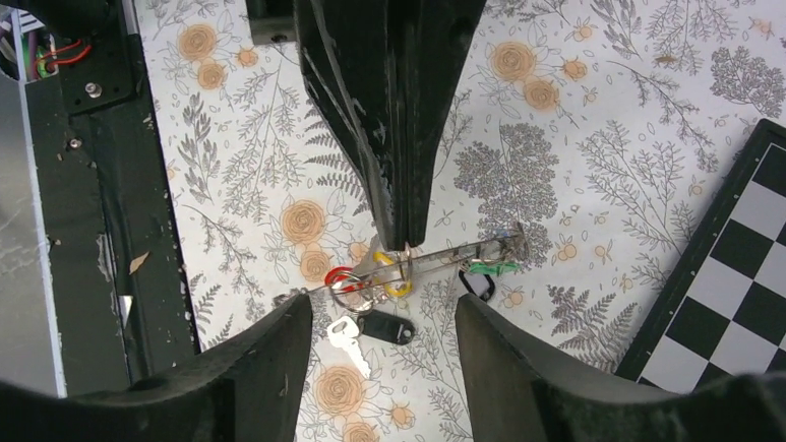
> If the gripper swept sideways toward the green tag at (478,268), which of its sides, left or right, would the gripper reach first, as seen from the camera?
left
> Does a rightward nudge carry the chequered board at (727,325) away from the centre or toward the centre of the image?
away from the centre
> Would swinging the camera right bring the chequered board at (727,325) closer to the middle of the image?
yes
